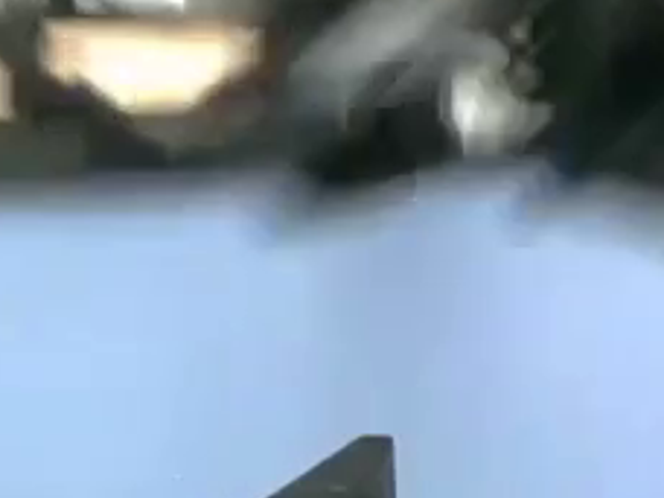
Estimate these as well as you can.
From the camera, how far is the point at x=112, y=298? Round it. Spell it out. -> Forty-five centimetres
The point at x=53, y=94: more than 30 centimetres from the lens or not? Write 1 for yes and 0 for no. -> 1
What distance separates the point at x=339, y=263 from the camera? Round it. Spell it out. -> Forty-six centimetres
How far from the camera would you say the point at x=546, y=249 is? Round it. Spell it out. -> Forty-six centimetres
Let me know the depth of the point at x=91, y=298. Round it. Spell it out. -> Forty-five centimetres
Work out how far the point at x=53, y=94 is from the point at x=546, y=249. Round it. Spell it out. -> Twenty-five centimetres
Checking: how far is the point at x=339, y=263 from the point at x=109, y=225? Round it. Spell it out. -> Twelve centimetres
